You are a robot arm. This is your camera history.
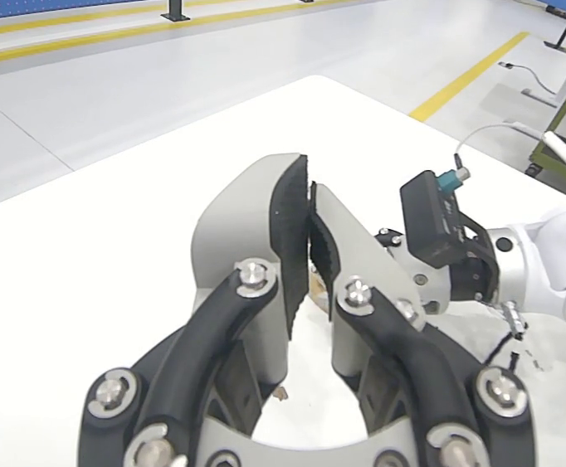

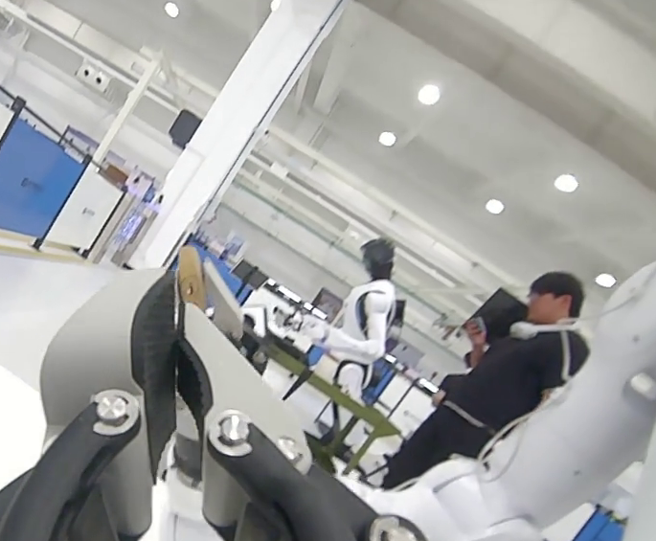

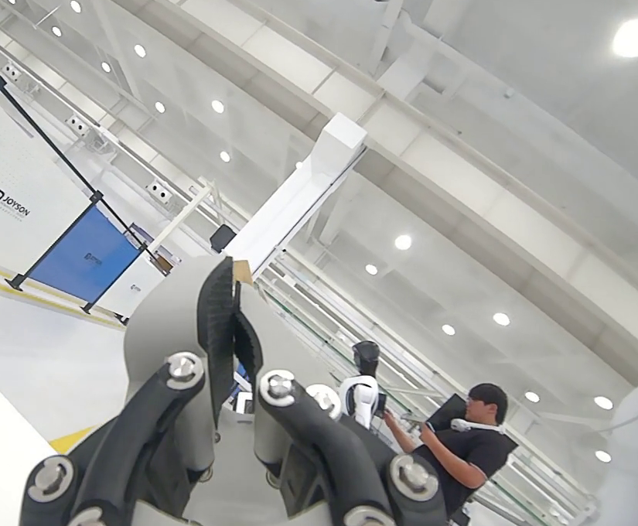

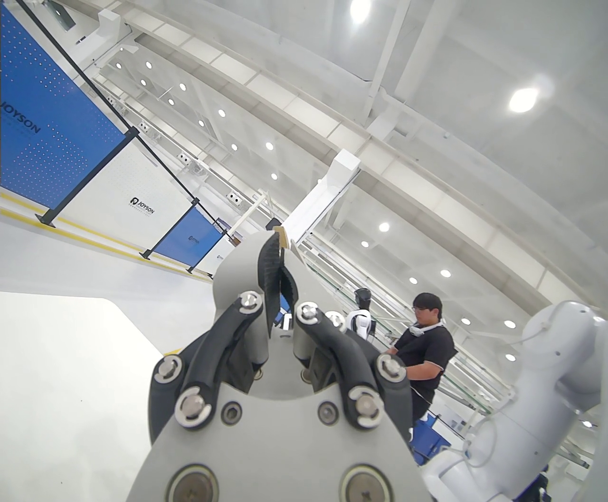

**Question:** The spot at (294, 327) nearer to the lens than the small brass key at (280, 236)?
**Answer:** Yep.

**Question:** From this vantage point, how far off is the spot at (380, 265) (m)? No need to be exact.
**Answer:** Approx. 7.54 m.

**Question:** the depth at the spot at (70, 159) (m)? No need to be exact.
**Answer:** Approx. 1.70 m.

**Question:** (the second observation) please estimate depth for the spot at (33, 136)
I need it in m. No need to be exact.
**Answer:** Approx. 3.30 m.

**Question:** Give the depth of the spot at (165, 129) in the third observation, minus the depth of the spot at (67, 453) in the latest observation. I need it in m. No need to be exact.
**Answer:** 7.59 m.

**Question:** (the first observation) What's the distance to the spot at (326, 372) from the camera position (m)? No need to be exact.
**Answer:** Approx. 0.37 m.

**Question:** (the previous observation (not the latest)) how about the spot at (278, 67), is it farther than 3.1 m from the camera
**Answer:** Yep.

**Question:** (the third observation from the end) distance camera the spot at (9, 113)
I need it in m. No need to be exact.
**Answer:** Approx. 2.89 m.

